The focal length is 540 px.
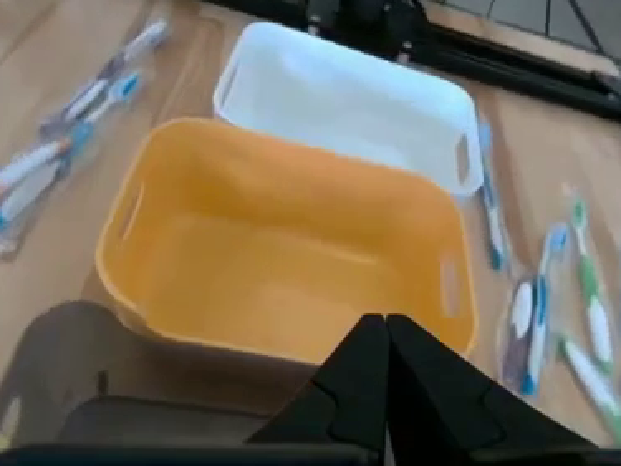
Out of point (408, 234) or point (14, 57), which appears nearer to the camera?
point (408, 234)

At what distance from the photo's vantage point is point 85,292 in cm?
33.0

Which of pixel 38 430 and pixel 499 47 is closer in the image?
pixel 38 430

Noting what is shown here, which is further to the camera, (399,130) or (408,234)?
(399,130)

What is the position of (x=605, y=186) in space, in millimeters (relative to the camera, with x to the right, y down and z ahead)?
(316, -50, 563)

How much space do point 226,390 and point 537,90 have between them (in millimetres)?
543

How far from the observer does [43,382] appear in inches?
9.74

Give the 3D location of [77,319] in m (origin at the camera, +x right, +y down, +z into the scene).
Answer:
(-0.104, 0.039, 0.244)

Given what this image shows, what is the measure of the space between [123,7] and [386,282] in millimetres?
380

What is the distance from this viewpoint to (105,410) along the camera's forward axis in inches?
11.32

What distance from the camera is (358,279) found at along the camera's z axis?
39.1cm

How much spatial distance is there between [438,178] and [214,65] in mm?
235

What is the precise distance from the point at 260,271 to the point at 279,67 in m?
0.18

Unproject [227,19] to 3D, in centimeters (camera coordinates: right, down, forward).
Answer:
(-8.7, -22.6, 57.8)

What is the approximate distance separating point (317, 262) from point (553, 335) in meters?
0.19

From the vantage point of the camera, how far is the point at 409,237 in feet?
1.27

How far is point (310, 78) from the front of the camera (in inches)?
18.16

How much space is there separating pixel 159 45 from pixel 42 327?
35.7cm

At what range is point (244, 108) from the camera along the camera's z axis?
43.8 cm

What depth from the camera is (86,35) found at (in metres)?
0.49

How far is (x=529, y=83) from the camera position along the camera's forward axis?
0.65 meters

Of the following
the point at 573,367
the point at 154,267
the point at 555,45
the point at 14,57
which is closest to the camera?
the point at 154,267

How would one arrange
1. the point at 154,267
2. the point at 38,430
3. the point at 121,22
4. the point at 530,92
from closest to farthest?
the point at 38,430, the point at 154,267, the point at 121,22, the point at 530,92
